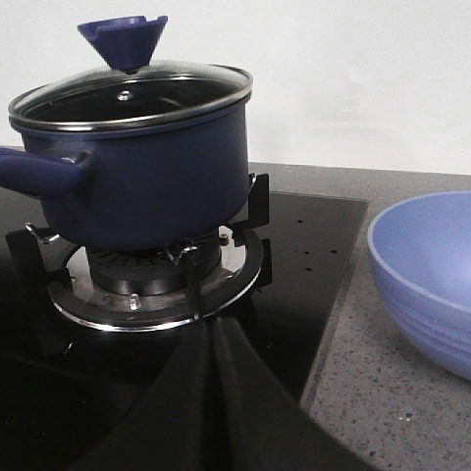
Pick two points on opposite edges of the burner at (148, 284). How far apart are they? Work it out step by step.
True size ≈ 16.1 cm
Edge pixels: (52, 298), (260, 268)
Size in pixels = √((260 - 52)² + (298 - 268)²) = 210 px
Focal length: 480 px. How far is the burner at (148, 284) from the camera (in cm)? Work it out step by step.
Depth = focal length × true size / size in pixels = 480 × 16.1 / 210 = 36.8 cm
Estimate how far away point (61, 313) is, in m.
0.36
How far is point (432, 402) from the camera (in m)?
0.27
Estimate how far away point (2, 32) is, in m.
0.70
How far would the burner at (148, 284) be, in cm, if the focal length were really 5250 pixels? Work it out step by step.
Depth = focal length × true size / size in pixels = 5250 × 16.1 / 210 = 402.5 cm
